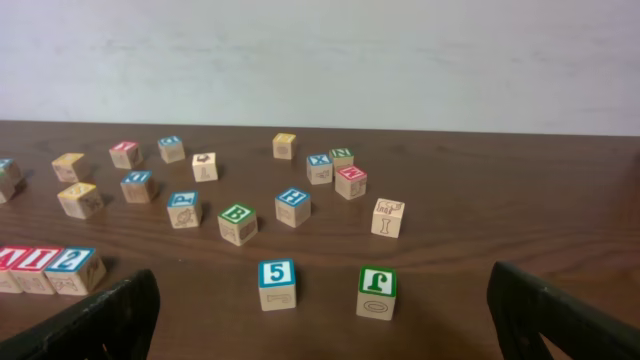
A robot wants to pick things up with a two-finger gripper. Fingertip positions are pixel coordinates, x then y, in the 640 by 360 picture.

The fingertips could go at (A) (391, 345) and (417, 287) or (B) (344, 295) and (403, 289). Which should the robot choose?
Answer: B

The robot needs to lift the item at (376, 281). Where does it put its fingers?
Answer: [[345, 294], [405, 303]]

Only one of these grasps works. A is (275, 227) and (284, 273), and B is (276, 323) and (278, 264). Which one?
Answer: B

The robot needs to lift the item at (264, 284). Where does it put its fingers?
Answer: [[248, 293], [306, 288]]

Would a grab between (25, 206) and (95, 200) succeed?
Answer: No

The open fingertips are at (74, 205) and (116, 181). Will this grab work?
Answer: No

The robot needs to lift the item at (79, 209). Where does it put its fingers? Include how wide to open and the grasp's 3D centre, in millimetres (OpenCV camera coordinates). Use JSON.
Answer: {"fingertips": [[49, 208], [119, 203]], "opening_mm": 80, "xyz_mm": [-283, 34, 392]}

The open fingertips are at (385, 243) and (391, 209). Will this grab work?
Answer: Yes

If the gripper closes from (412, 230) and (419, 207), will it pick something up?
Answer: No

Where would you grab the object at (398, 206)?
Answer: [[364, 219], [409, 229]]

